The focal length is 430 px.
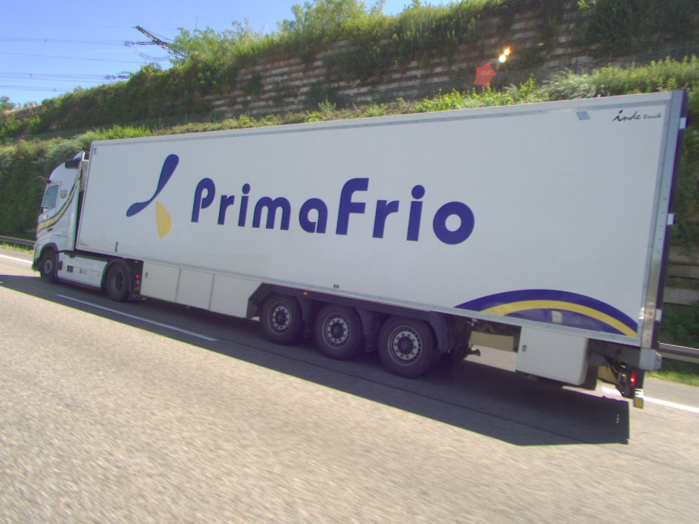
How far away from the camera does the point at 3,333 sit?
6.28 m

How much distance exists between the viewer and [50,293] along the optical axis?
11285 mm

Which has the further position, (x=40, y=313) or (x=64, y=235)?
(x=64, y=235)

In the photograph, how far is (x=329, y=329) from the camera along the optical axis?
749 centimetres

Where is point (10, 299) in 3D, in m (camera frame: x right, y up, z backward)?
(-7.14, -0.78, -9.45)

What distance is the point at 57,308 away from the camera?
355 inches

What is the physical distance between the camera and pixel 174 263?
986 centimetres

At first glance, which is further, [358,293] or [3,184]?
[3,184]

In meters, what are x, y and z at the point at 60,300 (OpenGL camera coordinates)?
(-6.63, -0.86, -10.25)

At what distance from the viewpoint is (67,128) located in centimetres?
5023

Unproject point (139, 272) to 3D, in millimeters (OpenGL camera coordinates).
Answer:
(-5030, -249, -10633)

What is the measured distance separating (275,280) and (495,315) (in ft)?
13.5

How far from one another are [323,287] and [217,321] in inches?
148

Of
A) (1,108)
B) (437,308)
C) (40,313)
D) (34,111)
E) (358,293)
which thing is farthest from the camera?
(1,108)

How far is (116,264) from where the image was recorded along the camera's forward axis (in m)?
11.3

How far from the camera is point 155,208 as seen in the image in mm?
10448

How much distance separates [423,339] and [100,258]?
10.1 metres

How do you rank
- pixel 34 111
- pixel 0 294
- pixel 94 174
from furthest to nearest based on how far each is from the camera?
pixel 34 111 > pixel 94 174 > pixel 0 294

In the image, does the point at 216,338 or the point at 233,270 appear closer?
the point at 216,338

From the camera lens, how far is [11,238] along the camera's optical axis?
37.0 m

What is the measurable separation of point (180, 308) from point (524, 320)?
29.4 ft

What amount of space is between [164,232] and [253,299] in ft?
10.6

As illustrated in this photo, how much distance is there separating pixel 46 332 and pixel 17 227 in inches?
1557
